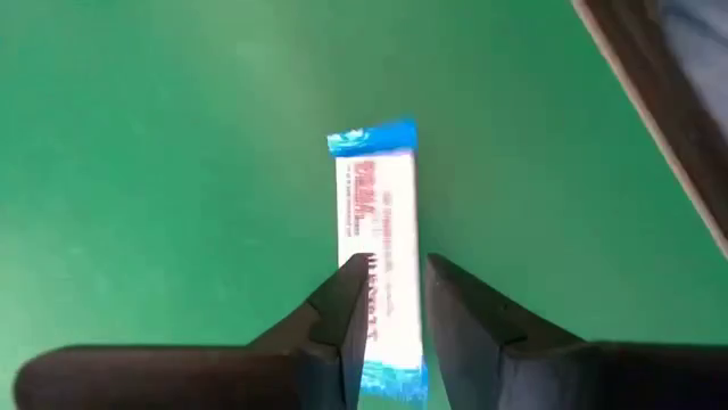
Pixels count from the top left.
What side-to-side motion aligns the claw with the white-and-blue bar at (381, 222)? Left: 0.5 centimetres
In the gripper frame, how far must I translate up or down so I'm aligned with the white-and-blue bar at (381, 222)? Up: 1.0 centimetres
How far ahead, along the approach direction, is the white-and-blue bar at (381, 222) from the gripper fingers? 1.6 centimetres
